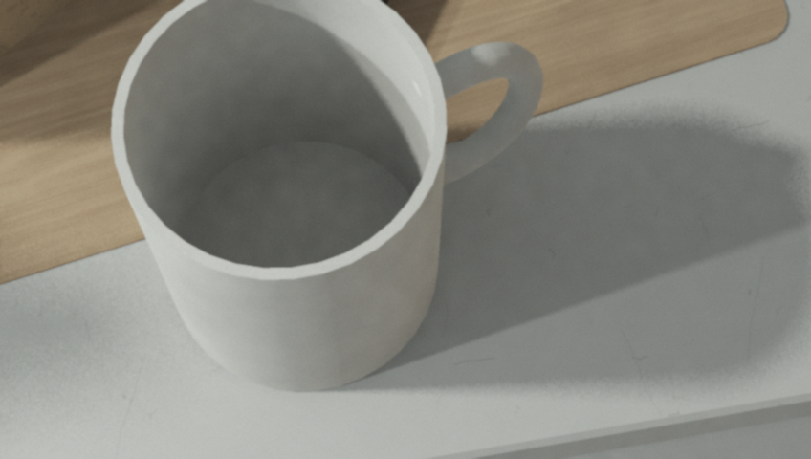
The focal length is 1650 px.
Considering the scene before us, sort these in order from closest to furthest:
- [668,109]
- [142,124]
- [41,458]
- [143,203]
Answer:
[143,203]
[142,124]
[41,458]
[668,109]

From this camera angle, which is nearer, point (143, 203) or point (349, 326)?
point (143, 203)

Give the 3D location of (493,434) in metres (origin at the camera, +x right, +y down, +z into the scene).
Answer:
(0.027, 0.063, 0.503)

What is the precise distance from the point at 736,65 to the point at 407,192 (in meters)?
0.119

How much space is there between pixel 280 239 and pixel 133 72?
11.2cm

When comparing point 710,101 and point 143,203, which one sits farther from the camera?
point 710,101

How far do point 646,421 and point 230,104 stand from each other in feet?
0.521

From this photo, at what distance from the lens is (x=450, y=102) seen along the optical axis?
1.770ft

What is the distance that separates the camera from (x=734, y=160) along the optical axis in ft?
1.752

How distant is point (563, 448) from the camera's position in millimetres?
512

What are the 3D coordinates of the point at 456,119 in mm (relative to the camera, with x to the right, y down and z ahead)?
(17, -36, 538)

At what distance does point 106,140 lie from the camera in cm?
53.5

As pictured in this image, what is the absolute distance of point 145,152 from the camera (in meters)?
0.450

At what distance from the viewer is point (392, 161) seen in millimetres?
515

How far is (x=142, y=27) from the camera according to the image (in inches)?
21.60

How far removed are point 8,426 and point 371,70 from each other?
0.520ft

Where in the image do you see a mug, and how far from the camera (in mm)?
[301,175], 526 mm

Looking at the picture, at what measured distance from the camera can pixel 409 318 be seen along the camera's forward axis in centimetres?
49.1
